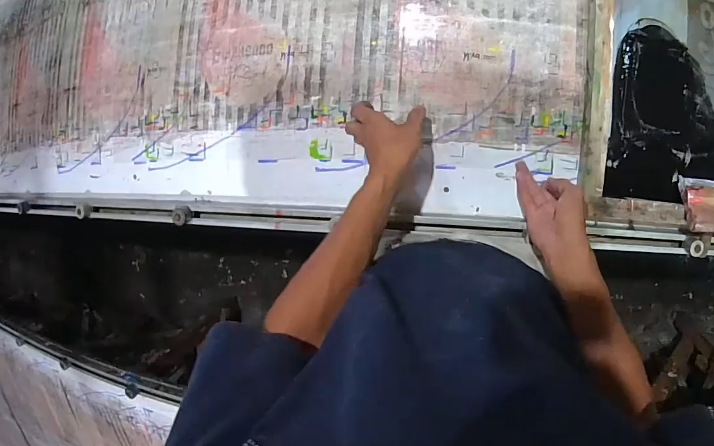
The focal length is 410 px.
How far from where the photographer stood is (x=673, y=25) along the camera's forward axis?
453 mm

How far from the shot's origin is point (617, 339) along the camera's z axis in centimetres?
36.0

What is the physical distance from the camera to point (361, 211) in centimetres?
45.1

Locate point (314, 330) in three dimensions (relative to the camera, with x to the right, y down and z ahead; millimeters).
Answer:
(-44, 105, 392)

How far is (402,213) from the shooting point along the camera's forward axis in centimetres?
61.7

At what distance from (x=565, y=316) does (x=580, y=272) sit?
56mm

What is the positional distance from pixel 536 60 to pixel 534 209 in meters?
0.23

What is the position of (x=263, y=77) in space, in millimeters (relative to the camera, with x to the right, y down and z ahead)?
(-163, -239, 634)

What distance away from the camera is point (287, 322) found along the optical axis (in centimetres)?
39.1

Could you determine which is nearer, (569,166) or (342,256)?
(342,256)

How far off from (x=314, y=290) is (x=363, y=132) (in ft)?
0.76

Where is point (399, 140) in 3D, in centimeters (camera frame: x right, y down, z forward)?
(5.1, -10.0, 48.7)

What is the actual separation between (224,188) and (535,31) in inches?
22.64

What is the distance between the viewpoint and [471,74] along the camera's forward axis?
56.9 cm

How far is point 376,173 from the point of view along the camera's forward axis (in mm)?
475

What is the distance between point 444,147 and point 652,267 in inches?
48.21

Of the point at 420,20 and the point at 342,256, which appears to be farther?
the point at 420,20

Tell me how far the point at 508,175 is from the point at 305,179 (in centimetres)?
32.1

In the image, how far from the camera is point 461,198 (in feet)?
2.01

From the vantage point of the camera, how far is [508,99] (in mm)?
563
